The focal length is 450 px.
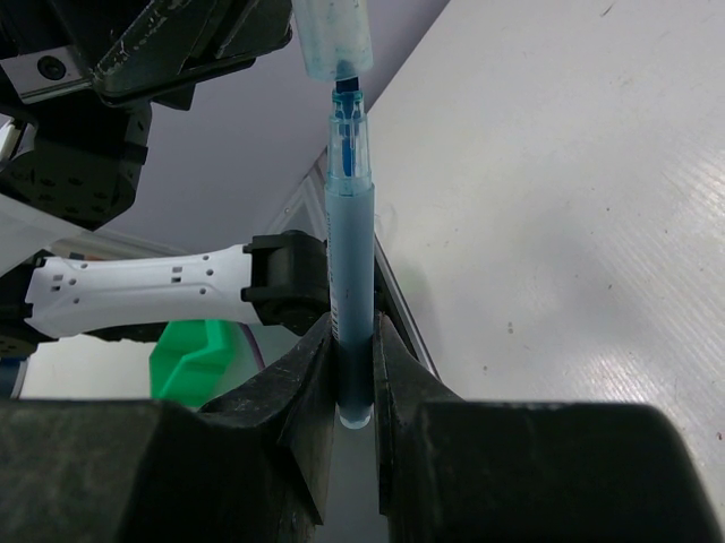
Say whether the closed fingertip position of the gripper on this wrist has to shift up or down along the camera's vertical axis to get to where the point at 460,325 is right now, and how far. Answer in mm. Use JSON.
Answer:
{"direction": "down", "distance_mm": 33}

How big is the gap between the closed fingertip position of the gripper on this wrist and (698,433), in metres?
0.236

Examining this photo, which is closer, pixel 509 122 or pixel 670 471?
pixel 670 471

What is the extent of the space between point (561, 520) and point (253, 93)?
2.072 feet

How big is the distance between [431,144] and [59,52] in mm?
426

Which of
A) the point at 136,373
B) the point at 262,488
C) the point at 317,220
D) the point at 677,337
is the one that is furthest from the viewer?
the point at 136,373

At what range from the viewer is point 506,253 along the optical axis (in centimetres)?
39.0

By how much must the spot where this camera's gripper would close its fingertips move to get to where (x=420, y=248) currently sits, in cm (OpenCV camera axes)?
(5.7, -4.1, 32.6)

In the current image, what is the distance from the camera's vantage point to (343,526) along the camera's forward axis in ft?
1.488

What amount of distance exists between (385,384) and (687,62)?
360mm

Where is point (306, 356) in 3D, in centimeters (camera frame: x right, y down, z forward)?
(-1.5, 2.1, 10.4)

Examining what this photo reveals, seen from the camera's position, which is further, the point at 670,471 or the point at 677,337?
the point at 677,337

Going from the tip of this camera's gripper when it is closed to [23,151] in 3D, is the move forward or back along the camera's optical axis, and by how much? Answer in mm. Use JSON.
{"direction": "forward", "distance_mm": 66}

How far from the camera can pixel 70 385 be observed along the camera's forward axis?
2.220 m

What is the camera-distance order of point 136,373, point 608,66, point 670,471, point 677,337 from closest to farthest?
point 670,471, point 677,337, point 608,66, point 136,373

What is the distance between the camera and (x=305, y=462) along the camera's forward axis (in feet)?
0.262

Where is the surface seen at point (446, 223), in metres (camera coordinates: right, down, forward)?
(0.077, -0.047, 0.456)

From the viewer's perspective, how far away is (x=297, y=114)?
24.63 inches

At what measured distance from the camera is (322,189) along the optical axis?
656mm

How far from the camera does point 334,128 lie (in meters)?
0.084

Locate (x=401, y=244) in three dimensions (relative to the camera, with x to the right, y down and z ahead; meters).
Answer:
(0.033, -0.027, 0.500)

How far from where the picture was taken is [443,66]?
526 millimetres

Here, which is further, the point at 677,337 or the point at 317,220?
the point at 317,220

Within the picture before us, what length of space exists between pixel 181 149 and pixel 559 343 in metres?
0.537

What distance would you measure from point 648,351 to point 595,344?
3.4 cm

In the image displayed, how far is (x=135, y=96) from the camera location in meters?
0.127

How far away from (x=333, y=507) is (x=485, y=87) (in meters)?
0.471
